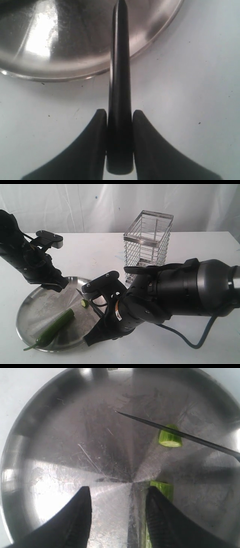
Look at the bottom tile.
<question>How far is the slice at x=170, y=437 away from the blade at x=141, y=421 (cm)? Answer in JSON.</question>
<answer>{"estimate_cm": 3.4}</answer>
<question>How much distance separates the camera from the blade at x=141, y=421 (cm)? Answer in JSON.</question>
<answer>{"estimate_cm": 20.8}</answer>
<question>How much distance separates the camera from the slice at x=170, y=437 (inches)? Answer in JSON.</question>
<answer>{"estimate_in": 7.7}</answer>
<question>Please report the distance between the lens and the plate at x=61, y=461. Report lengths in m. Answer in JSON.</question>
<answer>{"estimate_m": 0.203}</answer>
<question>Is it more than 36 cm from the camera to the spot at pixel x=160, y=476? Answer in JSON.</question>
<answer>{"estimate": false}</answer>
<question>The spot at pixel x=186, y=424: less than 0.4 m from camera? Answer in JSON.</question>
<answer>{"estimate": true}</answer>
